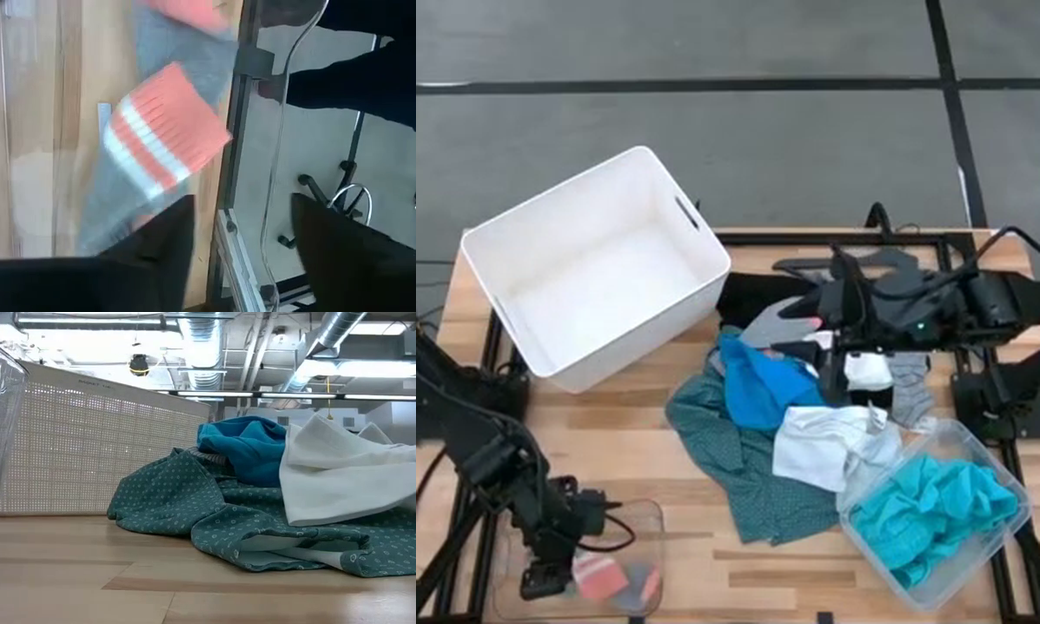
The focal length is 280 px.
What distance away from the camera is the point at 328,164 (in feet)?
5.33

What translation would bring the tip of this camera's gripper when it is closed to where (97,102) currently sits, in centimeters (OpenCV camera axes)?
(-9.7, -6.0, 10.2)

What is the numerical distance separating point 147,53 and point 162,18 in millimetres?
30

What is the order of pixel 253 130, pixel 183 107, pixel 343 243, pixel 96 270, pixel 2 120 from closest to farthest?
pixel 96 270, pixel 343 243, pixel 2 120, pixel 183 107, pixel 253 130

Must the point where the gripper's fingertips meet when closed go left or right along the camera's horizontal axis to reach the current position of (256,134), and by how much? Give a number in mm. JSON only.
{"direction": "right", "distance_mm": 36}

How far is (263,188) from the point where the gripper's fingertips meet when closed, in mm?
212

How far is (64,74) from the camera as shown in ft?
0.65

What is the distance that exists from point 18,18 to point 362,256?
8.70 inches

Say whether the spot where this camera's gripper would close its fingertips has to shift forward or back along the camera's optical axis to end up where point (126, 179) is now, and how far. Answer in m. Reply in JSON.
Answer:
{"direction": "forward", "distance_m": 0.122}

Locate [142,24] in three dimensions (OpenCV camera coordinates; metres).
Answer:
(-0.049, -0.099, 0.215)

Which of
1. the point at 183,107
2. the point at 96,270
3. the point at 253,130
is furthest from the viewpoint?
the point at 253,130

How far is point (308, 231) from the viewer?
0.09 m

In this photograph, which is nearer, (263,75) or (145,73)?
(145,73)

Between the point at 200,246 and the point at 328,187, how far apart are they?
1.57 m

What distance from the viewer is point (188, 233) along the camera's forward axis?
0.09 metres

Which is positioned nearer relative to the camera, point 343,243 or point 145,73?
point 343,243

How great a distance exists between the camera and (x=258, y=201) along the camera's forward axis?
12.45 inches

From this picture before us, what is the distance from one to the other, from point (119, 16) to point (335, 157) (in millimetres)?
1646

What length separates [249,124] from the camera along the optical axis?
0.28 meters

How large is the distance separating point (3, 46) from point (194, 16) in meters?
0.14

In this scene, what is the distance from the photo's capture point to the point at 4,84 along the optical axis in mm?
183

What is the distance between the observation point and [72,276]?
35 mm

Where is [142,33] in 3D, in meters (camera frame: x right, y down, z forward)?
(-0.050, -0.093, 0.216)

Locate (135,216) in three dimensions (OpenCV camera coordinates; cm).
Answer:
(-6.2, 5.2, 24.4)

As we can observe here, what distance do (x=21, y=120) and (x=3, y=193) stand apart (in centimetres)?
5.2

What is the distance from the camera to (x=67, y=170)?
21.2cm

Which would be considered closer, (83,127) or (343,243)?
(343,243)
